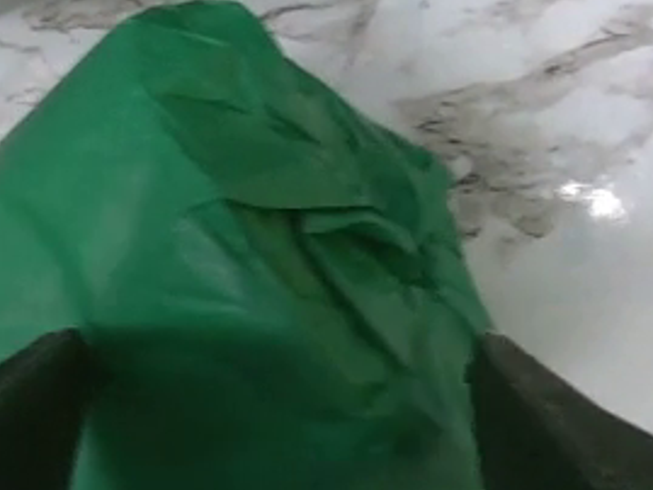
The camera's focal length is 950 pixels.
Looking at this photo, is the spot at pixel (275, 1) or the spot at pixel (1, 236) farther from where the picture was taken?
spot at pixel (275, 1)
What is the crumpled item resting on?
A marble-patterned surface
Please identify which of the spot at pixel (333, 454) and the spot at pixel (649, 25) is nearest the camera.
spot at pixel (333, 454)
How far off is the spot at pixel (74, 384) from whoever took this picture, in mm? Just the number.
143
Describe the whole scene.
A wrinkled green plastic bag or wrapping fills much of the view, with folds and creases across it. It lies on a shiny white surface with grey-brown marble veining. Two dark, blurry gripper fingers show at the lower left and lower right edges.
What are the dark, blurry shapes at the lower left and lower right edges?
They appear to be the fingers of the gripper.
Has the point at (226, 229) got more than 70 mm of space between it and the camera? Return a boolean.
true
